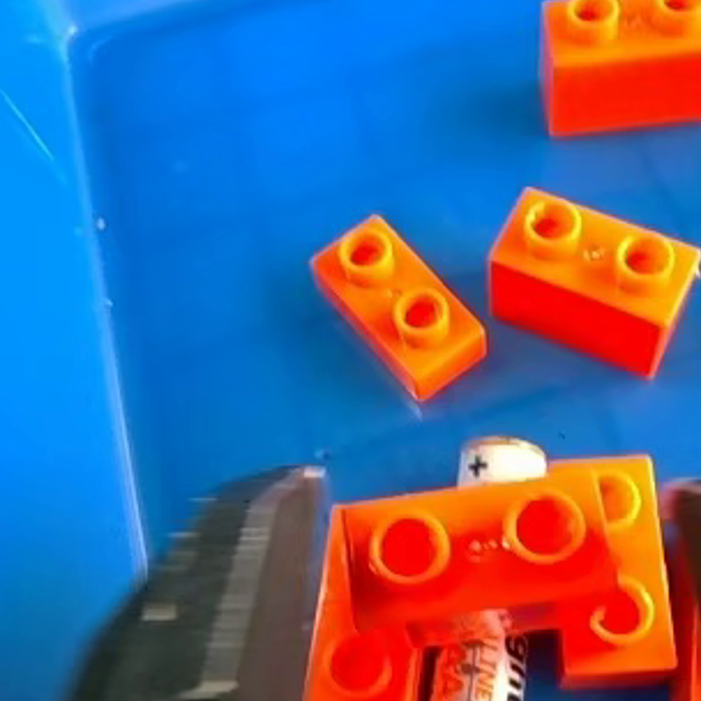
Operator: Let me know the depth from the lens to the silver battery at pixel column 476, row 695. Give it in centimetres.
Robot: around 12.7 cm
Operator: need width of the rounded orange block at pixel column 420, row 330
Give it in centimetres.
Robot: around 1.6 cm
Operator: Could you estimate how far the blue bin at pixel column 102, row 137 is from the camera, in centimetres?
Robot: around 18.5 cm
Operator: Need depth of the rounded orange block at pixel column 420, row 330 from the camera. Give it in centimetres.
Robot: around 14.6 cm
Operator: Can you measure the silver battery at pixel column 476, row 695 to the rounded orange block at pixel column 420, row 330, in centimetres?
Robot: around 5.8 cm
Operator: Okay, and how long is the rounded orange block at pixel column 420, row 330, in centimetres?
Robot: around 3.0 cm
